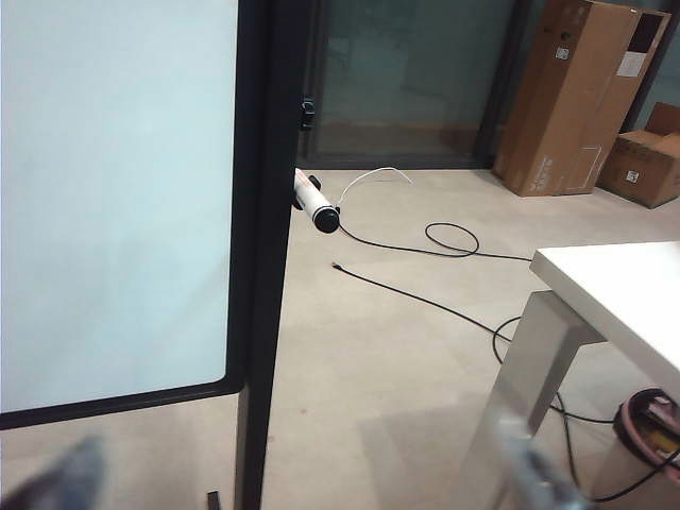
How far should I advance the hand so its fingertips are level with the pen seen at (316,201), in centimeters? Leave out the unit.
20.2
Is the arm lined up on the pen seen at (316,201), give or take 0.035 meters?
Nope
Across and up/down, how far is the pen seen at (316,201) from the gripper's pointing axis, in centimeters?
left 1.3, then down 4.4
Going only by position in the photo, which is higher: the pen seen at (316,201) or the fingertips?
The pen seen at (316,201)
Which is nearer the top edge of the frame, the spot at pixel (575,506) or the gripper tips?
The gripper tips
